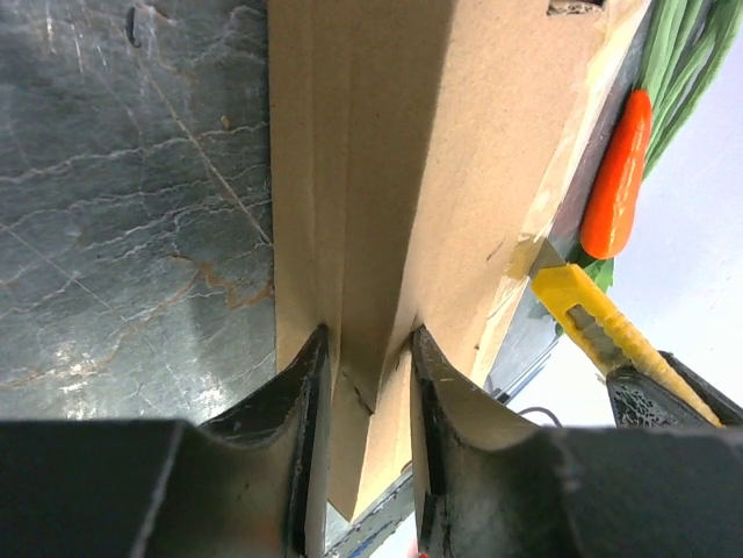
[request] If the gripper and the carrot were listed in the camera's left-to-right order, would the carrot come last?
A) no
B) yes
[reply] B
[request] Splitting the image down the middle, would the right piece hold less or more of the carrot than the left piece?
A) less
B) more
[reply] B
